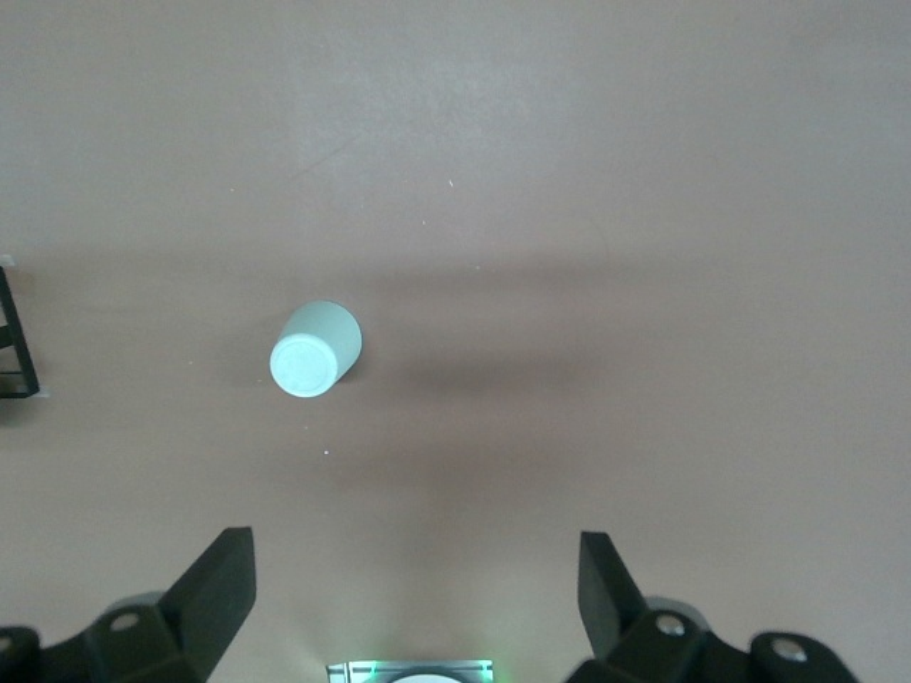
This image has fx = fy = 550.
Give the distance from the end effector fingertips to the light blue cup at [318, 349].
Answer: Approx. 30.6 cm.
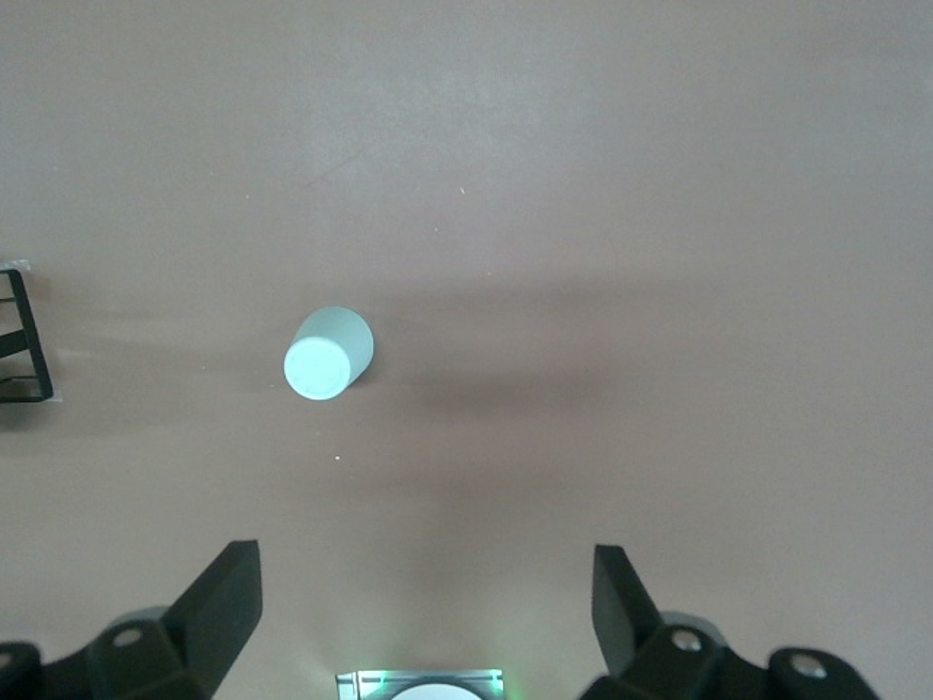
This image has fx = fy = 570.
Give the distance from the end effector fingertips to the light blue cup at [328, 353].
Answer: Approx. 32.3 cm.
